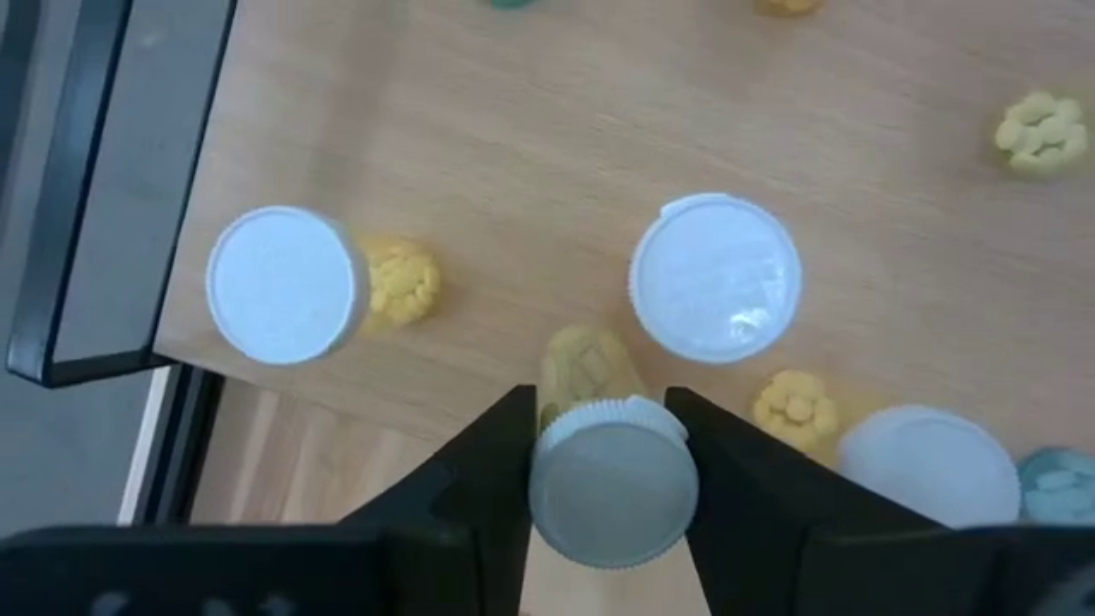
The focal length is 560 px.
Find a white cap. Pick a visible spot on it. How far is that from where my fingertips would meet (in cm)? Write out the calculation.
Where the fingertips would meet: at (603, 410), depth ≈ 11.0 cm
White cap: at (716, 267), depth ≈ 8.5 cm
Ahead = object depth - fingertip depth = 8.5 - 11.0 = -2.5 cm
Right of the fingertips ≈ 1.5 cm
Down from the fingertips ≈ -2.6 cm
Total distance = √(ahead² + right² + down²) = √((-2.5)² + 1.5² + (-2.6)²) = 3.9 cm
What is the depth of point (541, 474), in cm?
8.4
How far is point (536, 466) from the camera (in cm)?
8.4
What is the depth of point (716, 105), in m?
0.143
